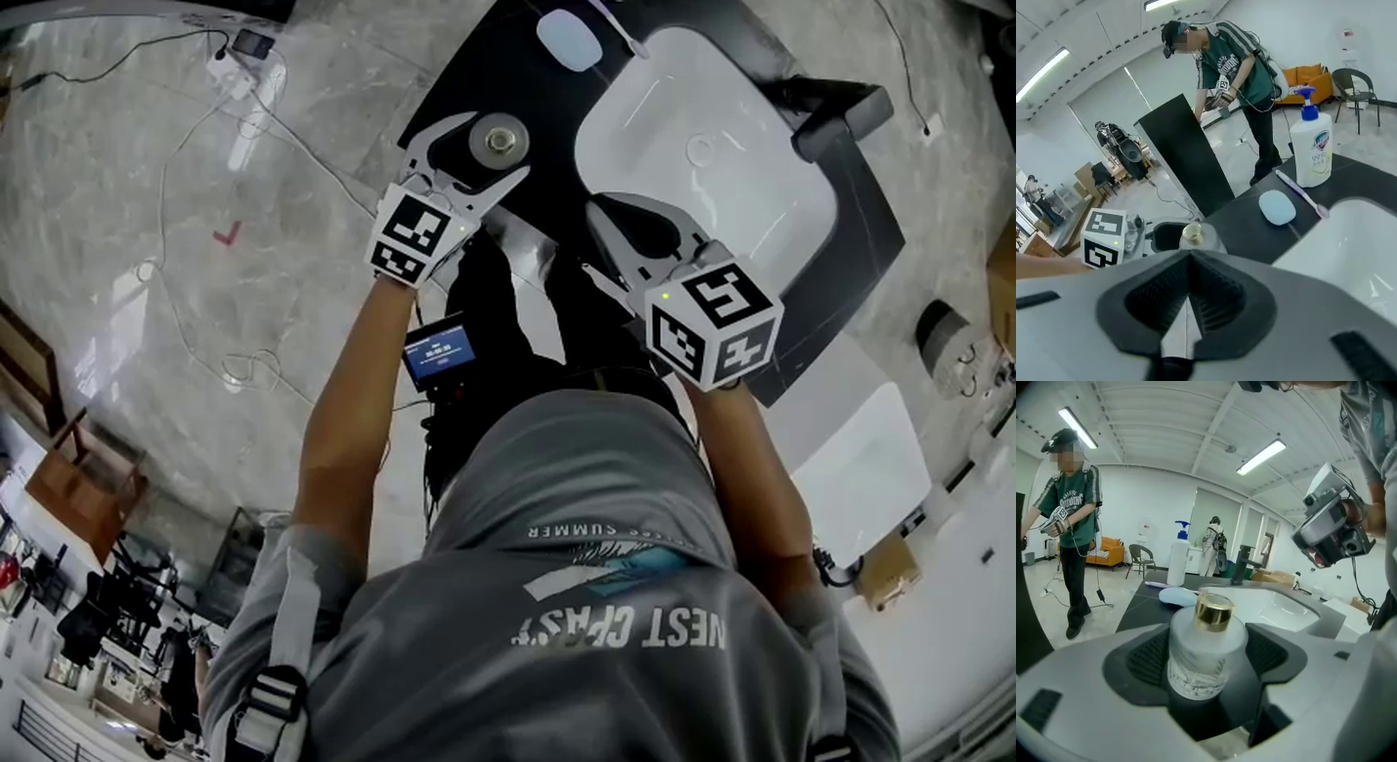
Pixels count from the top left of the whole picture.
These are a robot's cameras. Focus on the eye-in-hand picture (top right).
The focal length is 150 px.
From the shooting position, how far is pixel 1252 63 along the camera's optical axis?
773 mm

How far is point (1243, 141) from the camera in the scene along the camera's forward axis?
7.247 ft

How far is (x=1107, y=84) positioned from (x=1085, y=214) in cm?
302.8

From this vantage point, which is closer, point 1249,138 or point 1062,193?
point 1249,138

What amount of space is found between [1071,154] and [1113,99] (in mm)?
1756

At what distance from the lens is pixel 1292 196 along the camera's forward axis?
0.974 ft

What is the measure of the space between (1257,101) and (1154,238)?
3.837 feet

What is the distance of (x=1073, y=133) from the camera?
2.567 m

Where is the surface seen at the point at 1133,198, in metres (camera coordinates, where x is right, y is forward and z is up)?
(-1.308, 2.434, -0.165)

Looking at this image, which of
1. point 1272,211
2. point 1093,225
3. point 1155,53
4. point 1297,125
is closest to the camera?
point 1093,225

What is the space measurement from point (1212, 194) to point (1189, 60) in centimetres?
370.3

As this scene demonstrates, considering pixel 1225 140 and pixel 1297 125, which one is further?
pixel 1225 140

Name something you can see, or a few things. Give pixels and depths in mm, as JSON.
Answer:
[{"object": "toothbrush", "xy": [1300, 191], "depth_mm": 283}, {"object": "white pump soap bottle", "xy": [1311, 146], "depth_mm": 227}]

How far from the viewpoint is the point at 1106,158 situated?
317.2 cm

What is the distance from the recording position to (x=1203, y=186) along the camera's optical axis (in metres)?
1.130

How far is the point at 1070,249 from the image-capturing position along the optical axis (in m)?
1.895

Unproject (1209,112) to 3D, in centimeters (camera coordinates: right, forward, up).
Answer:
(9.5, 362.4, 206.8)

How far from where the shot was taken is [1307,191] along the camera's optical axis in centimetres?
28.4
